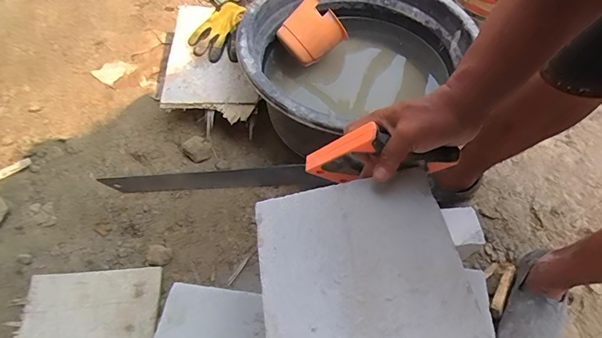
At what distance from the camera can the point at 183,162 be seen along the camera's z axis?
933 millimetres

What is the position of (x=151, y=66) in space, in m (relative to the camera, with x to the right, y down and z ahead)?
(-0.413, -0.282, 1.106)

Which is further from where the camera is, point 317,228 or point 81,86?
point 81,86

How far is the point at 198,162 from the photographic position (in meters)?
0.930

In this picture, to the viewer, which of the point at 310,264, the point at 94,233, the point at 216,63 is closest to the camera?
the point at 310,264

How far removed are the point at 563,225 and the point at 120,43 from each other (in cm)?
121.5

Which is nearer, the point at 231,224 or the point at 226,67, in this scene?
the point at 231,224

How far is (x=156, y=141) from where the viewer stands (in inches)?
38.02

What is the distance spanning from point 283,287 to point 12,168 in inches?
31.57

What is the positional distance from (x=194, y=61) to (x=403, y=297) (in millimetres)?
786

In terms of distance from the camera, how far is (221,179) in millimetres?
554

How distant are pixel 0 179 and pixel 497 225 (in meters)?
1.093

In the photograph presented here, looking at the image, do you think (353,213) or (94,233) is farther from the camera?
(94,233)

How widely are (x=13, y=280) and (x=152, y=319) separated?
0.961 feet

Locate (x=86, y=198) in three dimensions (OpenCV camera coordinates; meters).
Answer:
(-0.468, 0.065, 0.873)

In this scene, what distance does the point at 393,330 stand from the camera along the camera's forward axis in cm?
36.0

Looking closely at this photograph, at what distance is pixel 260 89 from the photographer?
0.738m

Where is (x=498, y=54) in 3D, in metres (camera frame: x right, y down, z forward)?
(0.184, -0.107, 0.374)

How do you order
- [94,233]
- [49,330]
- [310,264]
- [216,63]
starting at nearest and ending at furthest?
[310,264]
[49,330]
[94,233]
[216,63]

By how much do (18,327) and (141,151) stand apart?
41.6cm

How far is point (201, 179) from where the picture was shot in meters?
0.563

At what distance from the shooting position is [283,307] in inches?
15.41

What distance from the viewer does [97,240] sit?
0.823 meters
